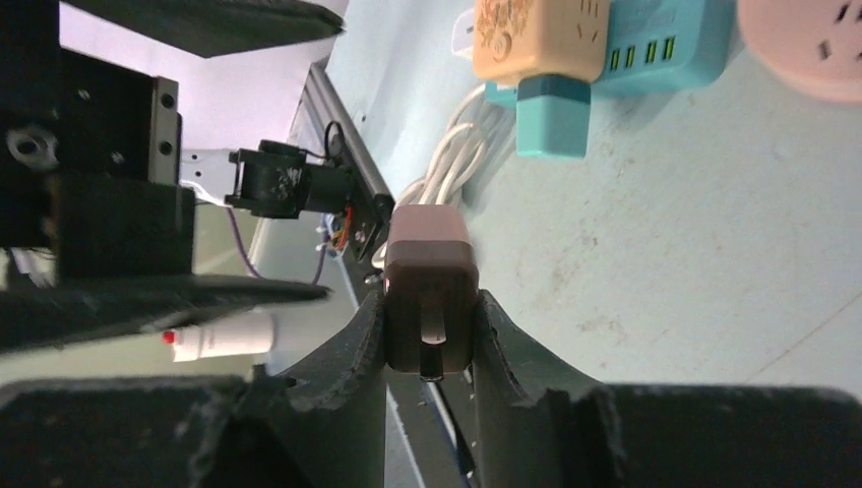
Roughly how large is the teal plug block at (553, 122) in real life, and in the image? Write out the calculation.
Physical span ≈ 4.5 cm
Edges: (553, 75), (553, 158)
Span in pixels = 158 - 75 = 83 px
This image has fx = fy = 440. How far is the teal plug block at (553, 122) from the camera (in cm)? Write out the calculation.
Depth = focal length * physical span / span in pixels = 440 * 4.5 / 83 = 23.9 cm
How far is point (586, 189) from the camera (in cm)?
29.6
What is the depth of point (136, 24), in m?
0.152
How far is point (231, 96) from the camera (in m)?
0.745
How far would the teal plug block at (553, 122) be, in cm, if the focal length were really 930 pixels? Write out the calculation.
Depth = focal length * physical span / span in pixels = 930 * 4.5 / 83 = 50.4 cm
